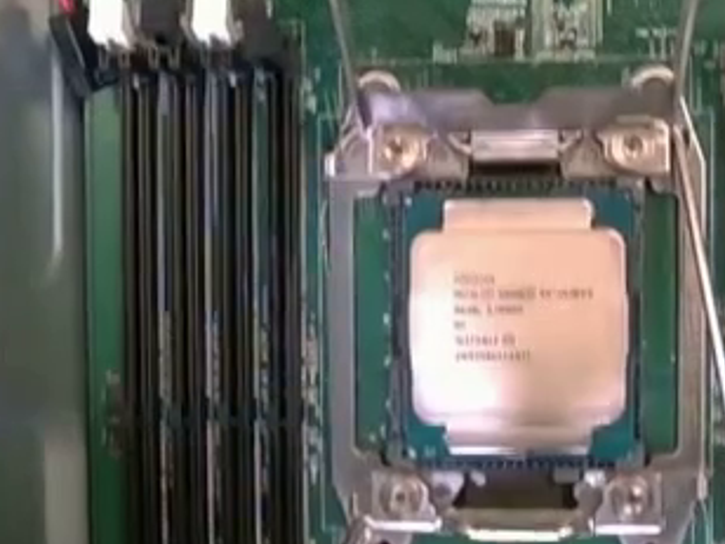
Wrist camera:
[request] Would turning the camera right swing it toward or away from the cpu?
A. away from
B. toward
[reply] B
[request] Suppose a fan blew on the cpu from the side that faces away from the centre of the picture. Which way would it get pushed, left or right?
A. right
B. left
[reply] B
